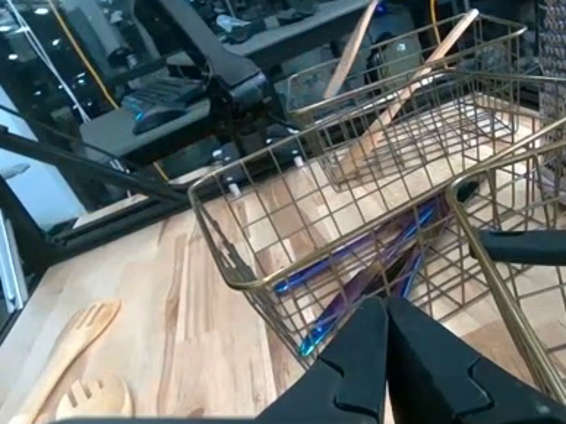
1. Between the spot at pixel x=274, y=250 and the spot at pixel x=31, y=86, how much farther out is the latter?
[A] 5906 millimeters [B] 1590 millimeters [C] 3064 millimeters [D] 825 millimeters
[C]
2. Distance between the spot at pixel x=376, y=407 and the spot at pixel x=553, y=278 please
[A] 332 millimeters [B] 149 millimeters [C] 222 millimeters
[A]
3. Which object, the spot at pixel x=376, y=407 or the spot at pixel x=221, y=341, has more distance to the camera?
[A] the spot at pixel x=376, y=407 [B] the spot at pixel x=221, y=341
[B]
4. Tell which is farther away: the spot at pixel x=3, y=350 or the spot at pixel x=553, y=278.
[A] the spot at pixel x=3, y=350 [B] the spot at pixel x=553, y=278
[A]
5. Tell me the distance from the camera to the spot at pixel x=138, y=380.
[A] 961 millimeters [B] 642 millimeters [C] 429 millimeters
[C]
